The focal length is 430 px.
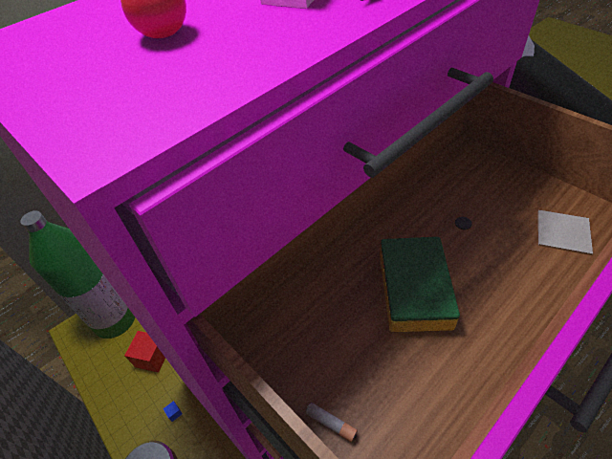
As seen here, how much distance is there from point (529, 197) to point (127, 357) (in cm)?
70.1

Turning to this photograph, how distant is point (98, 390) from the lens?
31.40 inches

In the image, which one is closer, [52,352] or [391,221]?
[391,221]

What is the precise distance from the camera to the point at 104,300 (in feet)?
2.601

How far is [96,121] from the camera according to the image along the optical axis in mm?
247

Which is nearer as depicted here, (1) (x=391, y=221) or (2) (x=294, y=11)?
(2) (x=294, y=11)

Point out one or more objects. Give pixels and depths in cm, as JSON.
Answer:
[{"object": "bottle", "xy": [76, 276], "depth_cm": 72.1}, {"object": "tile", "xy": [564, 232], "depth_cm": 46.9}, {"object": "sponge", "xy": [417, 285], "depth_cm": 41.1}, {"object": "block", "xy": [172, 411], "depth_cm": 74.2}]

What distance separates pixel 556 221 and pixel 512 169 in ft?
0.305

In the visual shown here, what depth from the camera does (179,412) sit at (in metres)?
0.748

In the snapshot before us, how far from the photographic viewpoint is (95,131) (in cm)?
24.1

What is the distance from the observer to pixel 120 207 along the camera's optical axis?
0.886 feet

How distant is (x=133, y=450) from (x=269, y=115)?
0.582 meters

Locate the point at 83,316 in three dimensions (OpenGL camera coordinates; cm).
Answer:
(-41.0, -16.0, -79.9)

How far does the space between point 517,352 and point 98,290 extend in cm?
67.7

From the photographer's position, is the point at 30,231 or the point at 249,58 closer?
the point at 249,58

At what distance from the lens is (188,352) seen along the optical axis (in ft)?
1.100

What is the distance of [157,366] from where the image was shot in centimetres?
80.3

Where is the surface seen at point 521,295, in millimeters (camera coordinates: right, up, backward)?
(212, -65, -426)
